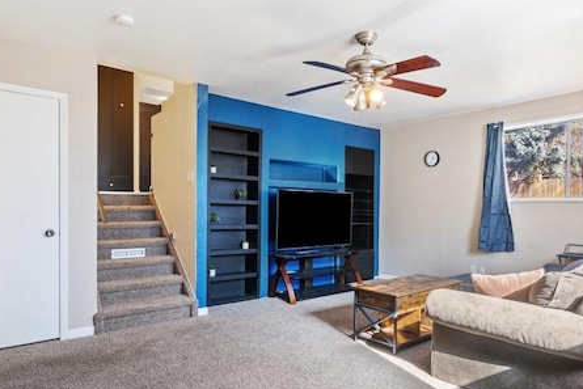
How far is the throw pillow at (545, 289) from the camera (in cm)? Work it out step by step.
Edges: (553, 271), (538, 306)
Actual span ≈ 22.5 cm
Span in pixels = √((553 - 538)² + (306 - 271)²) = 38 px
Focal length ≈ 400 px
Depth = focal length × actual span / span in pixels = 400 × 22.5 / 38 = 236.8 cm
